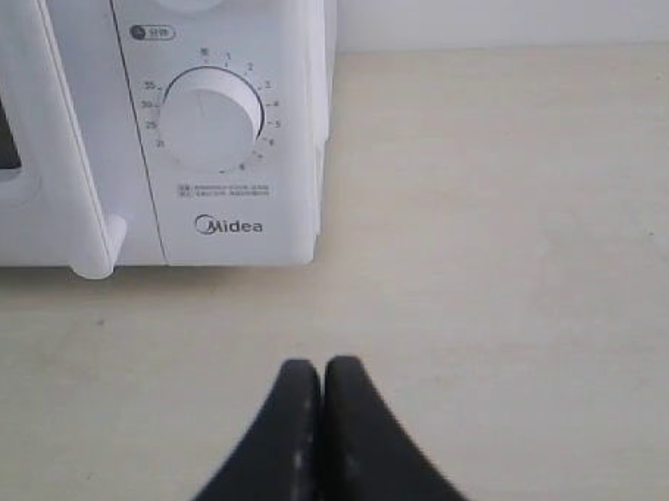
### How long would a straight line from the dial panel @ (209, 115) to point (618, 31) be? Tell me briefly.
Close to 18.5 inches.

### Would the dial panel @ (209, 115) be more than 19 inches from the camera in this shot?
no

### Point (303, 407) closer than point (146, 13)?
yes

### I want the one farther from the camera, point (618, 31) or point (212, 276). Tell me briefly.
My answer is point (618, 31).

